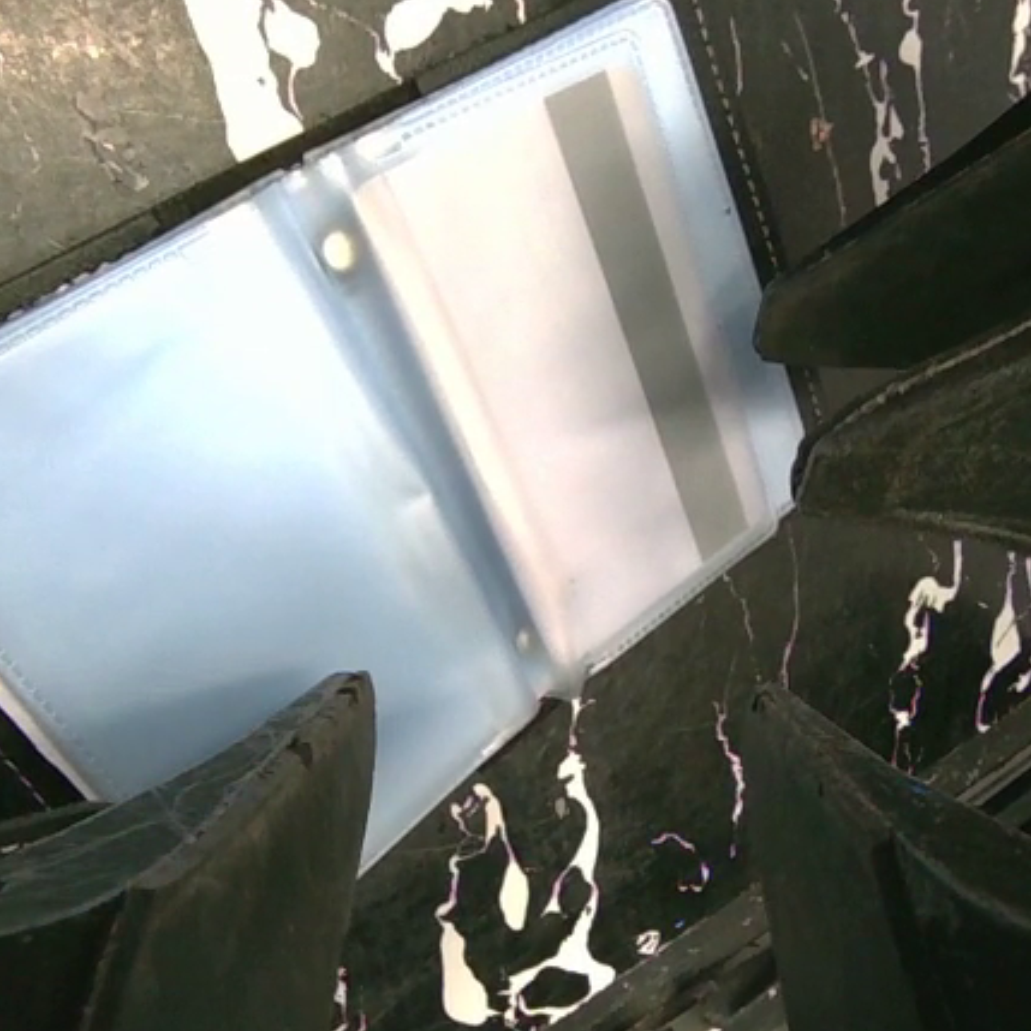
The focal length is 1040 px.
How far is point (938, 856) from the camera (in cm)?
8.3
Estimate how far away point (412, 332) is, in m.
0.153
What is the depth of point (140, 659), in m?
0.140
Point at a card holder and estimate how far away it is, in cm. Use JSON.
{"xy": [388, 438], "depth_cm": 15.5}
